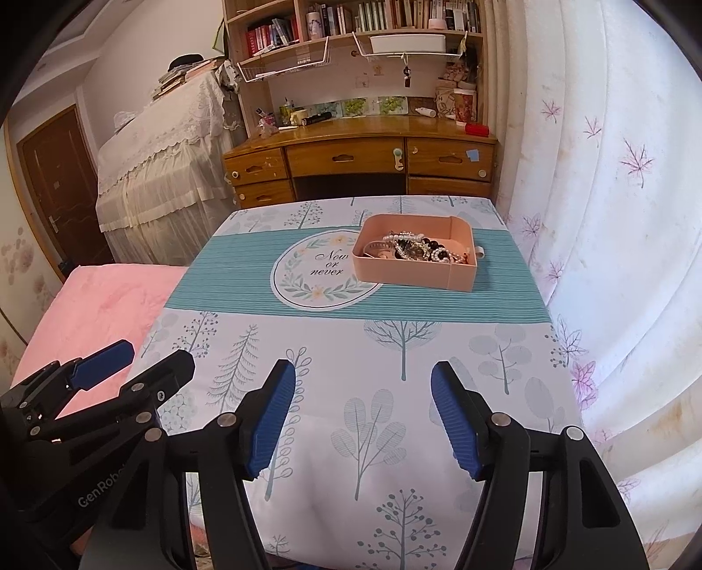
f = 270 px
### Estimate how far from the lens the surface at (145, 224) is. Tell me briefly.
The surface at (145, 224) sits about 1253mm away.

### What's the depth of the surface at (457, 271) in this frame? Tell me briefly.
I'd say 350mm.

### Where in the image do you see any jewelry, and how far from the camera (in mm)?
(417, 250), 416mm

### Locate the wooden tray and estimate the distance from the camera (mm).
No wooden tray in view, so I can't say.

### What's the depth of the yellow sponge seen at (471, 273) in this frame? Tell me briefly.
The camera can't see the yellow sponge from here.

